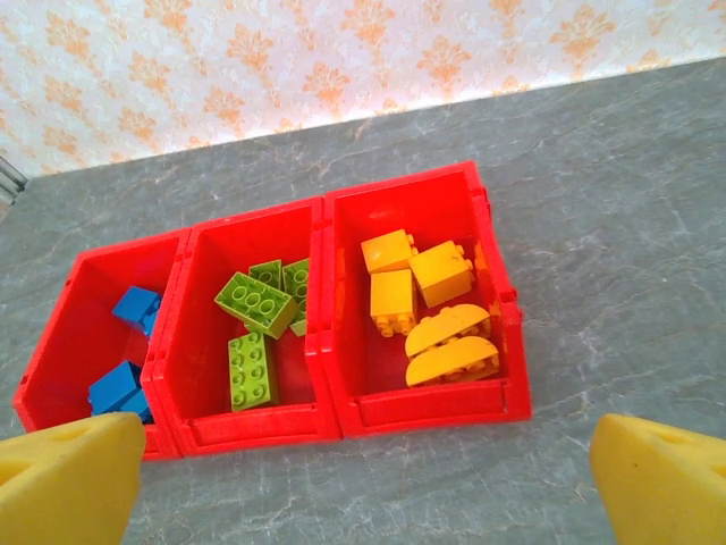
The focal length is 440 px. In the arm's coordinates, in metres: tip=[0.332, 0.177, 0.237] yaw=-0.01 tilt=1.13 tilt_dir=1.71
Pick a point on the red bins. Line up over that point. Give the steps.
Red bins: pixel (420, 407)
Going straight down, the gripper lands at: (480, 543)
Gap right in the image: about -0.023 m
Gap up in the image: about 0.071 m
Image right, in the arm's axes = (cos(yaw), sin(yaw)) = (cos(-0.01), sin(-0.01)) = (1.000, -0.010)
Image up, in the arm's axes = (-sin(yaw), cos(yaw)) = (0.010, 1.000)
Move = gap right * image right + gap up * image up = -0.023 * (1.000, -0.010) + 0.071 * (0.010, 1.000) = (-0.022, 0.071) m
New position = tip + move = (0.332, 0.177) + (-0.022, 0.071) = (0.310, 0.248) m
Length of the move = sqrt((-0.022)^2 + 0.071^2) = 0.074 m
Already lined up (within 0.02 m)? 0.074 >= 0.02, so no
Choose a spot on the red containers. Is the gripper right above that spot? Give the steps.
Red containers: pixel (342, 392)
Going straight down, the gripper lands at: (480, 543)
Gap right in the image: about -0.068 m
Gap up in the image: about 0.078 m
Image right, in the arm's axes = (cos(yaw), sin(yaw)) = (cos(-0.01), sin(-0.01)) = (1.000, -0.010)
Image up, in the arm's axes = (-sin(yaw), cos(yaw)) = (0.010, 1.000)
Move = gap right * image right + gap up * image up = -0.068 * (1.000, -0.010) + 0.078 * (0.010, 1.000) = (-0.067, 0.079) m
New position = tip + move = (0.332, 0.177) + (-0.067, 0.079) = (0.265, 0.256) m
Length of the move = sqrt((-0.067)^2 + 0.079^2) = 0.104 m
Lined up (within 0.02 m)? 0.104 >= 0.02, so no
